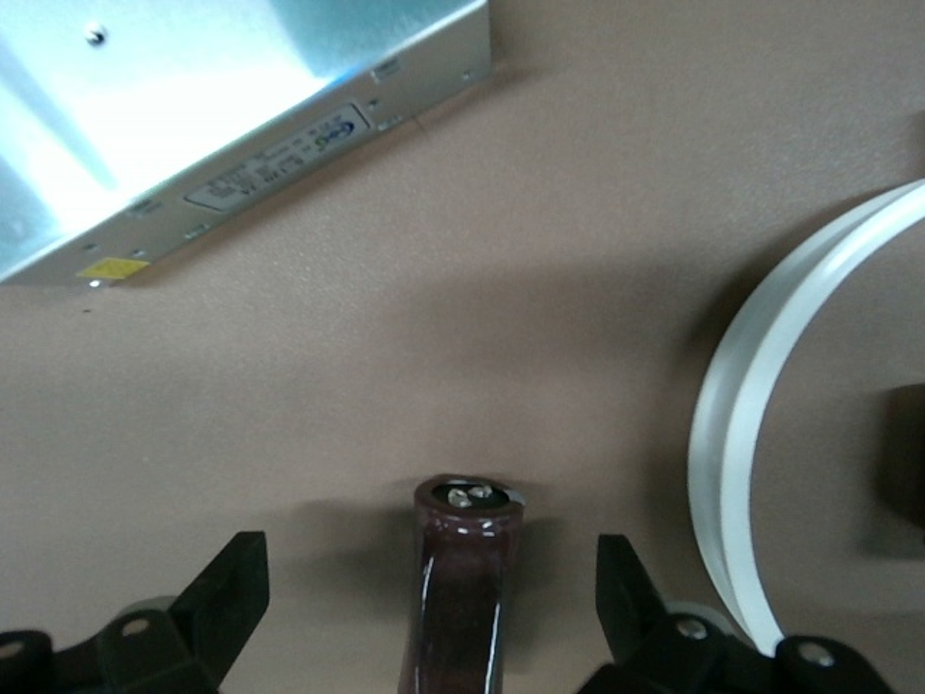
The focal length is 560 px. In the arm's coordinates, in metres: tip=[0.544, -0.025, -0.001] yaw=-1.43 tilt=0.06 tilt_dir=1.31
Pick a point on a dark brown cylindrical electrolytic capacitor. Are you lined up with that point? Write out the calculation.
Dark brown cylindrical electrolytic capacitor: pixel (470, 516)
Where the gripper would land: (431, 564)
Offset right in the image ≈ 0.013 m
Offset up in the image ≈ 0.022 m
Image right, in the arm's axes = (cos(yaw), sin(yaw)) = (cos(-1.43), sin(-1.43)) = (0.140, -0.990)
Image up, in the arm's axes = (-sin(yaw), cos(yaw)) = (0.990, 0.140)
Move = offset right · image right + offset up · image up = 0.013 · (0.140, -0.990) + 0.022 · (0.990, 0.140) = (0.024, -0.010) m
New position = tip + move = (0.544, -0.025) + (0.024, -0.010) = (0.568, -0.035) m
Length of the move = √(0.024² + (-0.010)²) = 0.026 m
Lined up (within 0.02 m)? 0.026 ≥ 0.02, so no
